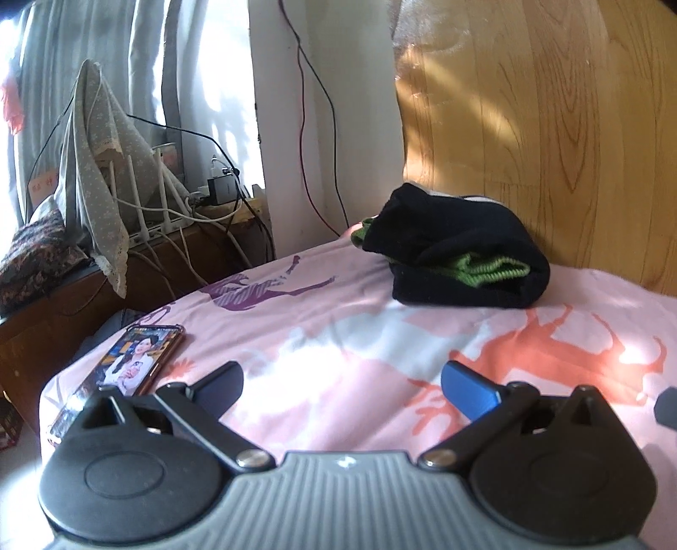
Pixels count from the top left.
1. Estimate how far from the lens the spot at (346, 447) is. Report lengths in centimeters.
15.5 centimeters
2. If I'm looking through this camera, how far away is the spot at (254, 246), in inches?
22.9 inches
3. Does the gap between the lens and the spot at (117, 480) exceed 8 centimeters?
Nope
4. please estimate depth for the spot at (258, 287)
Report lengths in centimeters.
33.9 centimeters
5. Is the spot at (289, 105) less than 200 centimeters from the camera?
Yep
